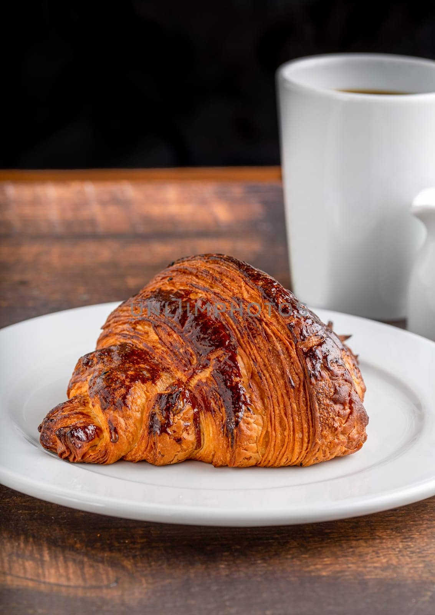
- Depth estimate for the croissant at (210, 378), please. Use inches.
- 19.7 inches
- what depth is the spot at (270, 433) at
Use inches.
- 19.4 inches
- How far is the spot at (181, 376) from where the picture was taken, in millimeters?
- 509 millimeters
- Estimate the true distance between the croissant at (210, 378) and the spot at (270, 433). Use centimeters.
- 3.5 centimeters
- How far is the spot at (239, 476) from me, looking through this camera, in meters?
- 0.485 meters
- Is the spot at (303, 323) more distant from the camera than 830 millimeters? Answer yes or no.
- no
